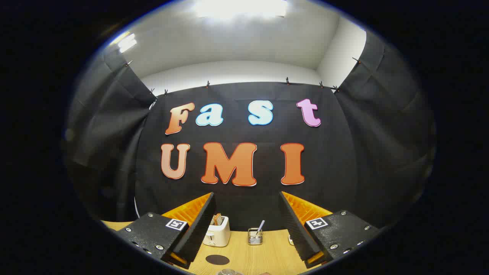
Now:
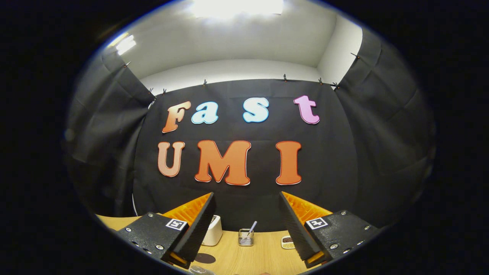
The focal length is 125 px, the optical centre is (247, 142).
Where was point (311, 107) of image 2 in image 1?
[313, 110]
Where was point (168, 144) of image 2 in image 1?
[172, 146]
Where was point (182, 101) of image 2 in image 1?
[185, 102]
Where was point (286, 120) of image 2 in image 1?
[290, 122]
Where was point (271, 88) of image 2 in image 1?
[274, 91]
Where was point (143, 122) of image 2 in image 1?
[144, 123]
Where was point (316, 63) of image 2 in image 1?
[315, 65]
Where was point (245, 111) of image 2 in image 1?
[250, 114]
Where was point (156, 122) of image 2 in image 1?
[158, 123]
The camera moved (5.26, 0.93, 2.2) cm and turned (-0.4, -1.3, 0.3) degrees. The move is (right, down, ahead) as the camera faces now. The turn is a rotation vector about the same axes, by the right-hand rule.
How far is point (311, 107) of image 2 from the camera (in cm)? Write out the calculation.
In image 1: (313, 110)
Lens distortion: too large to triangulate
Depth by eye ≈ 83.5 cm
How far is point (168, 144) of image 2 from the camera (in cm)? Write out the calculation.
In image 1: (172, 146)
Lens distortion: too large to triangulate
Depth by eye ≈ 83.1 cm
